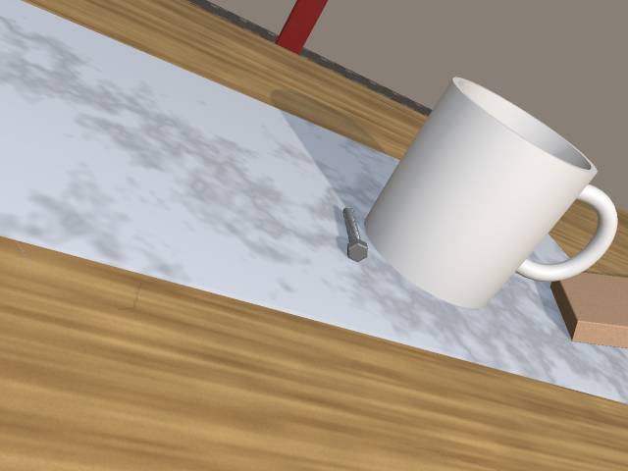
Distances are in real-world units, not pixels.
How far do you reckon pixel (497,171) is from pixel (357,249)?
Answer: 7.4 cm
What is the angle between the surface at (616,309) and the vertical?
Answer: 65 deg
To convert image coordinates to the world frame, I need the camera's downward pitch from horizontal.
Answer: 24 deg
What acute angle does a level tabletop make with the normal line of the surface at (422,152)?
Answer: 1 deg
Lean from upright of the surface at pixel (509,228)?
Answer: 1 deg
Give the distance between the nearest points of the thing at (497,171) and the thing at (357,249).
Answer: 1.0 cm
